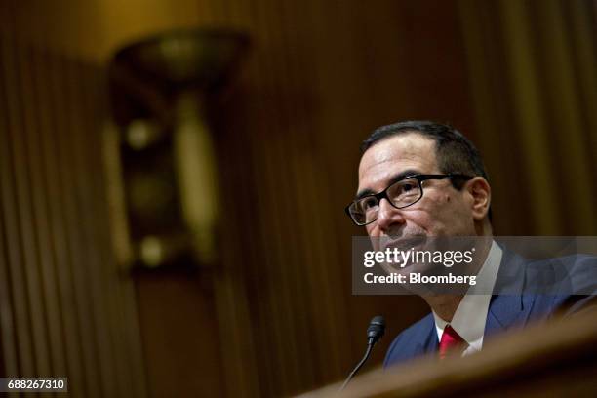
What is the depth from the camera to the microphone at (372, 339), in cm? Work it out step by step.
Edge pixels: (375, 315), (345, 385)
Real size parallel to the image plane ≈ 10.1 cm
Size in the image = √((375 - 345)² + (385 - 315)²) = 76 px
Focal length ≈ 3100 px
Distance = focal length · real size / size in the image = 3100 · 10.1 / 76 = 412.0 cm
